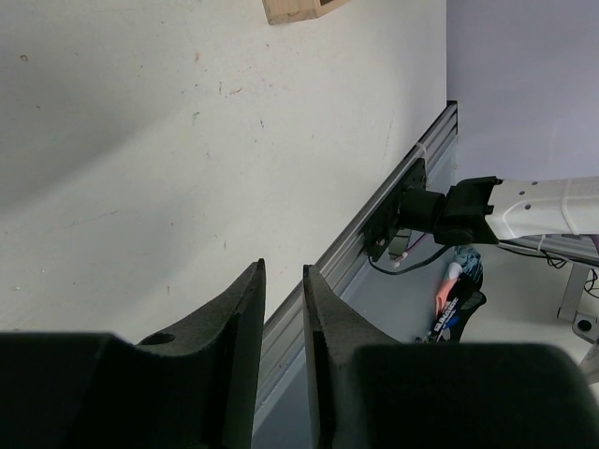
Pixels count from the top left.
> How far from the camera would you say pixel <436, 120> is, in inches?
26.5 inches
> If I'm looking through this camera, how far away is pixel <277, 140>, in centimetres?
33.5 centimetres
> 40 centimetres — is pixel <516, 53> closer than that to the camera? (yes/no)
No
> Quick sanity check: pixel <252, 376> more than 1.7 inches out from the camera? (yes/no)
Yes
